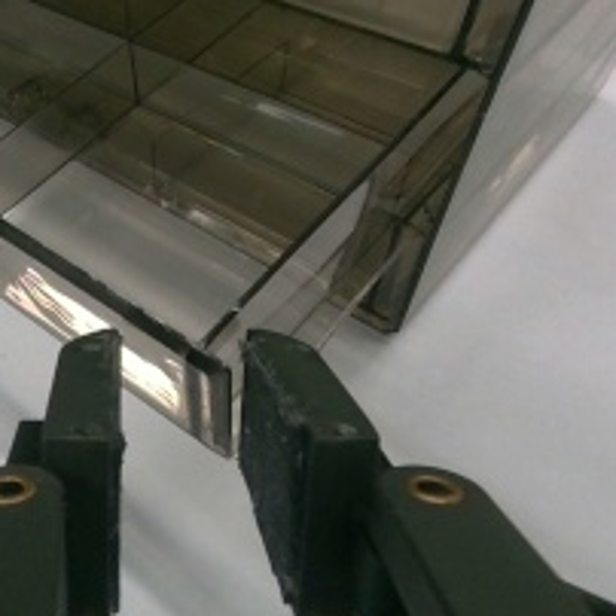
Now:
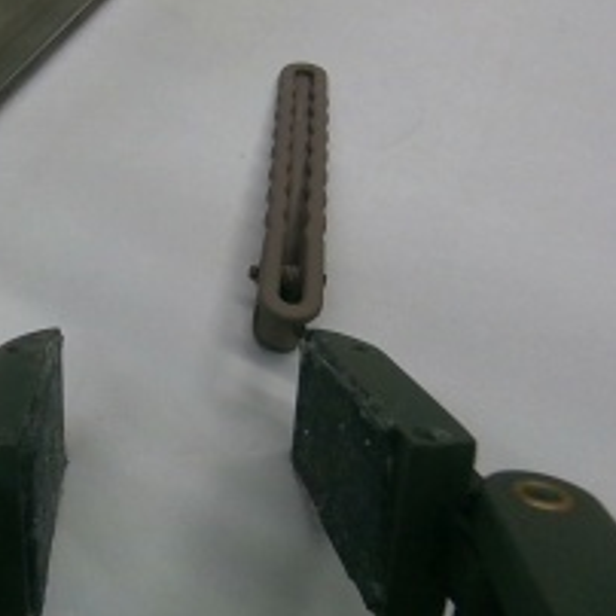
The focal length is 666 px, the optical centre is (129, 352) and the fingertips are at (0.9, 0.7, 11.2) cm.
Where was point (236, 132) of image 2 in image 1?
out of view
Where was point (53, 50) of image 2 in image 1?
[459, 253]
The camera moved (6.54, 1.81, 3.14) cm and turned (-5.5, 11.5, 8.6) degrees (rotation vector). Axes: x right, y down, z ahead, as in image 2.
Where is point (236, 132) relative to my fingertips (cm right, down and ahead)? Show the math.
In image 1: out of view, so can't triangulate
Depth ≈ 14.7 cm
Right of the camera = (x − centre x) × depth / focal length = (236 − 129) × 14.7 / 666 = 2.4 cm
Down from the camera = (y − centre y) × depth / focal length = (132 − 352) × 14.7 / 666 = -4.9 cm
From the fingertips = (right, down, depth) − fingertips = (2.4, -4.9, 14.7) − (0.9, 0.7, 11.2) = (1.5, -5.6, 3.5) cm
Between the fingers? no
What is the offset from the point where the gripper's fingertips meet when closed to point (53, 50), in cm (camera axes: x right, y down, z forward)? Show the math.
In image 1: (459, 253)
Lens distortion: small
Without the rotation = (459, 253) rotated by (5.5, -11.5, -8.6) degrees = (289, 160)
Shift in x = 289 − 53 = 236 px
Pixels from centre = 289 − 129 = 160 px
Depth = (focal length × move right − pixels from centre × move ahead) / shift = (666 × 6.54 − 160 × 3.14) / 236 = (4355.64 − 502.4) / 236 = 3853.24 / 236 = 16.3 cm
Right of the camera = (x − centre x) × depth / focal length = (53 − 129) × 16.3 / 666 = -1.9 cm
Down from the camera = (y − centre y) × depth / focal length = (50 − 352) × 16.3 / 666 = -7.4 cm
From the fingertips = (right, down, depth) − fingertips = (-1.9, -7.4, 16.3) − (0.9, 0.7, 11.2) = (-2.8, -8.1, 5.1) cm
Between the fingers? no
